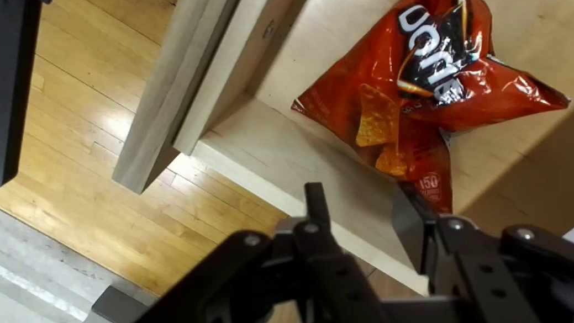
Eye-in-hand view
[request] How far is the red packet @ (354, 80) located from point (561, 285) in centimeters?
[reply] Roughly 17.7 cm
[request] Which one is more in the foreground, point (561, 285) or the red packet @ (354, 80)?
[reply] Point (561, 285)
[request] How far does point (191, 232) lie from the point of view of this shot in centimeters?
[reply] Roughly 152.2 cm
